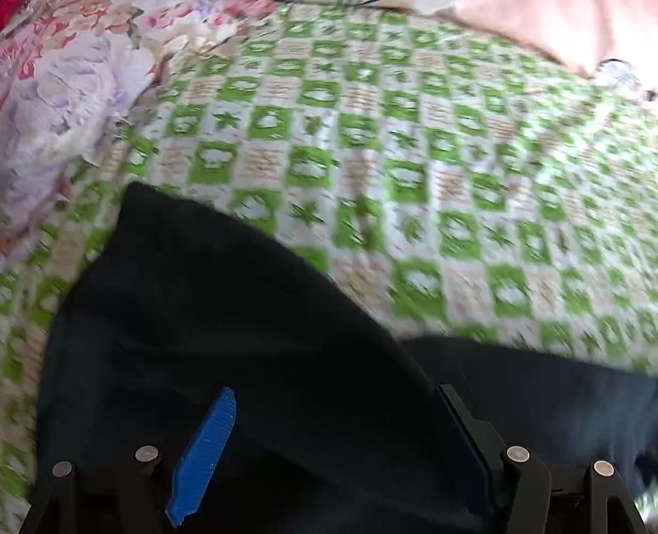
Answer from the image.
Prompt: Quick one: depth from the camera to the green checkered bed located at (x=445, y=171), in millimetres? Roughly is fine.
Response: approx. 265 millimeters

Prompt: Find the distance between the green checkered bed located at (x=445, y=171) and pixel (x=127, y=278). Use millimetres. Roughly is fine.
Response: approx. 261 millimeters

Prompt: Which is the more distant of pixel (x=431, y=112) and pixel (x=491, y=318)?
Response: pixel (x=431, y=112)

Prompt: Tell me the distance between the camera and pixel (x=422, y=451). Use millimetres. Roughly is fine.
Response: approx. 137 millimeters

